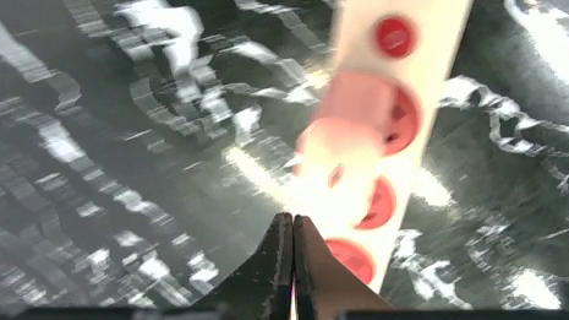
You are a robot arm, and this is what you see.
Quick one: is the pink plug at 344,141 under 6.9 cm wide? Yes or no?
yes
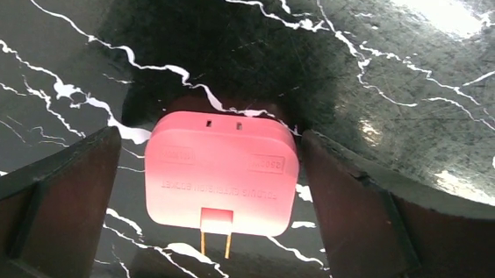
Quick one: is the plug at 220,173 under 16 cm wide? Yes or no?
yes
